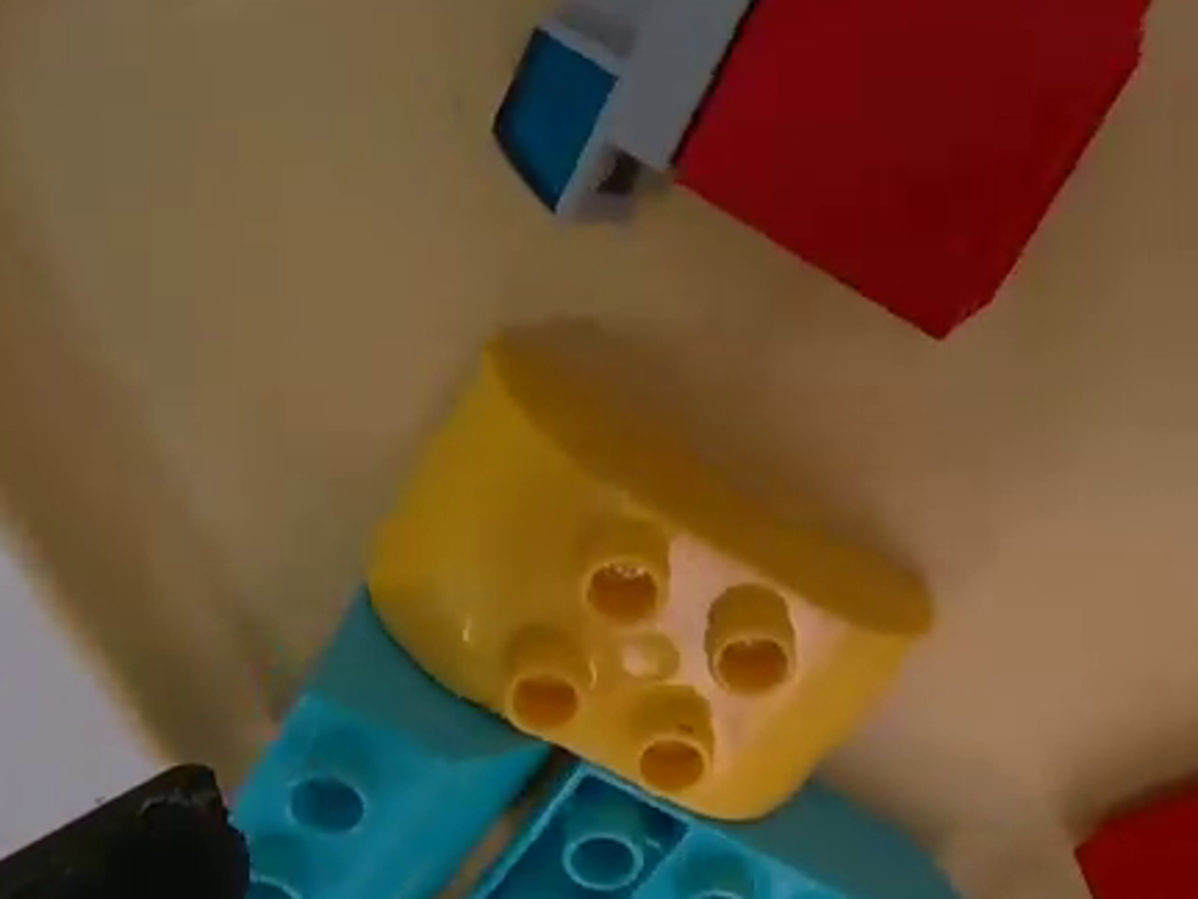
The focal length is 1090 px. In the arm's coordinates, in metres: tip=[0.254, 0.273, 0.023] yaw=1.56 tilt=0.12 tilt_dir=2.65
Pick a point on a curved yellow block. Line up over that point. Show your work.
Curved yellow block: at (630, 614)
Where the gripper would land: (741, 662)
Gap right in the image ≈ -0.012 m
Gap up in the image ≈ 0.006 m
Image right, in the arm's axes = (cos(yaw), sin(yaw)) = (cos(1.56), sin(1.56)) = (0.011, 1.000)
Image up, in the arm's axes = (-sin(yaw), cos(yaw)) = (-1.000, 0.011)
Move = gap right × image right + gap up × image up = -0.012 × (0.011, 1.000) + 0.006 × (-1.000, 0.011) = (-0.006, -0.012) m
New position = tip + move = (0.254, 0.273) + (-0.006, -0.012) = (0.248, 0.261) m
Distance to move = √((-0.006)² + (-0.012)²) = 0.013 m
Lined up before moving (within 0.02 m)? 0.013 < 0.02, so yes
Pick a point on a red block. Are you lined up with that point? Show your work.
Red block: at (916, 84)
Where the gripper would land: (741, 662)
Gap right in the image ≈ 0.015 m
Gap up in the image ≈ 0.061 m
Image right, in the arm's axes = (cos(yaw), sin(yaw)) = (cos(1.56), sin(1.56)) = (0.011, 1.000)
Image up, in the arm's axes = (-sin(yaw), cos(yaw)) = (-1.000, 0.011)
Move = gap right × image right + gap up × image up = 0.015 × (0.011, 1.000) + 0.061 × (-1.000, 0.011) = (-0.061, 0.016) m
New position = tip + move = (0.254, 0.273) + (-0.061, 0.016) = (0.193, 0.289) m
Distance to move = √((-0.061)² + 0.016²) = 0.063 m
Lined up (within 0.02 m)? 0.063 ≥ 0.02, so no
